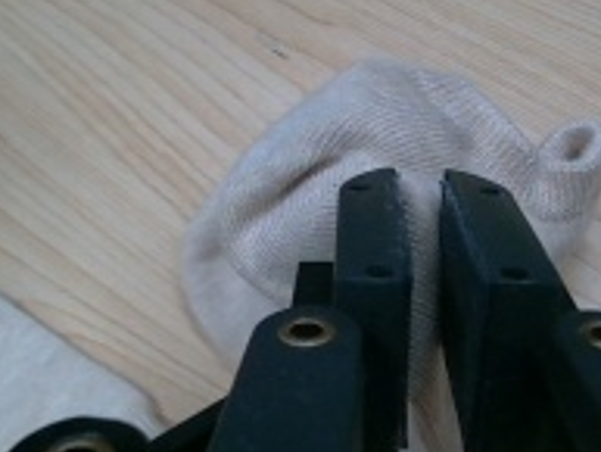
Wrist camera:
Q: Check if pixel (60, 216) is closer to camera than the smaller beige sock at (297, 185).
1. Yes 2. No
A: 2
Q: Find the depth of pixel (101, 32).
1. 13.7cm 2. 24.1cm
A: 2
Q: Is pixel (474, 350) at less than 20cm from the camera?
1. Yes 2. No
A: 1
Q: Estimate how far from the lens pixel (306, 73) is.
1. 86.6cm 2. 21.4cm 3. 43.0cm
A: 2
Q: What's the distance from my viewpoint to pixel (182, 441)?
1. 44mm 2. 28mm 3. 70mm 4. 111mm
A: 3
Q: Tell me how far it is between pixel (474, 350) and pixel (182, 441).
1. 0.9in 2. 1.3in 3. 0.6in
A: 2
